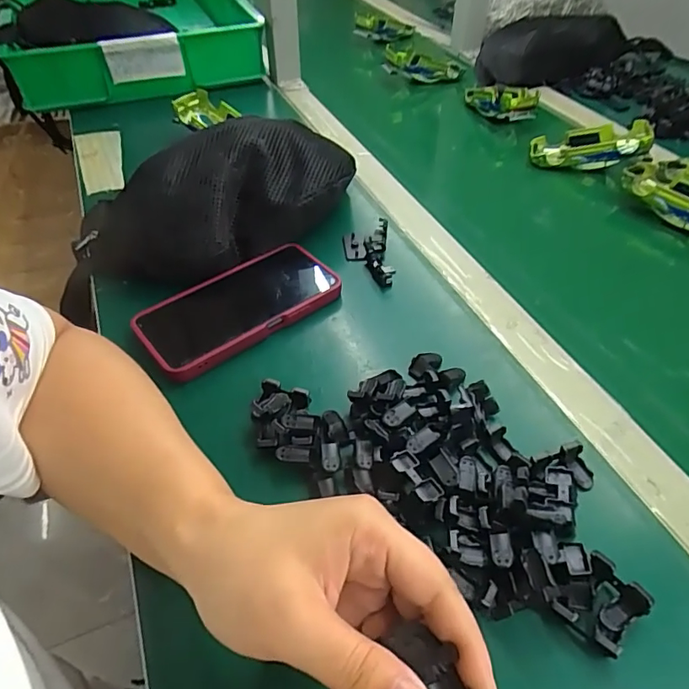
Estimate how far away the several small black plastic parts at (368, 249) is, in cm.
49.0
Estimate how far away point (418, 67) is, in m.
0.786
